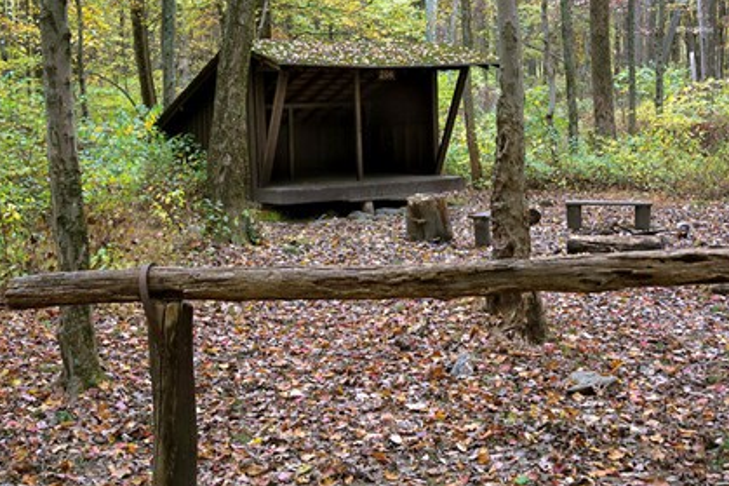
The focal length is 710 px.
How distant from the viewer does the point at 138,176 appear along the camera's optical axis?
11.4 m

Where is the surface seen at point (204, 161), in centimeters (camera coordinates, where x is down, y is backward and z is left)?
(-169, -1473, 328)

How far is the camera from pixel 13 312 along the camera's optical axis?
329 inches

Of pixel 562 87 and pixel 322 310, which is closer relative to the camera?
pixel 322 310

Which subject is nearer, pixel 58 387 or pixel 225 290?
pixel 225 290

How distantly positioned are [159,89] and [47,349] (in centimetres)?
2292

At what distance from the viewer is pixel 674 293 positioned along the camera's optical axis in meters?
8.65

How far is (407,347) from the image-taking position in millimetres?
7190

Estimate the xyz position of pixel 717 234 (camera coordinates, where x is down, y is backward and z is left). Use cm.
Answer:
(-14, -1102, -555)

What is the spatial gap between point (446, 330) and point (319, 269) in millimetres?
4025

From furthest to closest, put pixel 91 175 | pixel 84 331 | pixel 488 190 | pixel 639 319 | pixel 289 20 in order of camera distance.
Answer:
pixel 289 20 → pixel 488 190 → pixel 91 175 → pixel 639 319 → pixel 84 331

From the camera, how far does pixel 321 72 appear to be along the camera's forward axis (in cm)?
1596

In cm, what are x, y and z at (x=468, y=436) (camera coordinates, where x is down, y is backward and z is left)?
(144, -542, -79)

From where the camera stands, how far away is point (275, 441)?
5553 millimetres

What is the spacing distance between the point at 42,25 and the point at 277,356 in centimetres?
369

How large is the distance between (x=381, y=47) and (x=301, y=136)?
3.44m

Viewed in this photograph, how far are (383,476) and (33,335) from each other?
4.48 meters

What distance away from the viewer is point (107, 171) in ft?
32.2

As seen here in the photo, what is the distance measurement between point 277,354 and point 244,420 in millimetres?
1406

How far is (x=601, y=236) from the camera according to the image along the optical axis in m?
9.94

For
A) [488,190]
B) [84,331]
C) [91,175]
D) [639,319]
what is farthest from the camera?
[488,190]

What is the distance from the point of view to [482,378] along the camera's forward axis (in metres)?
6.31
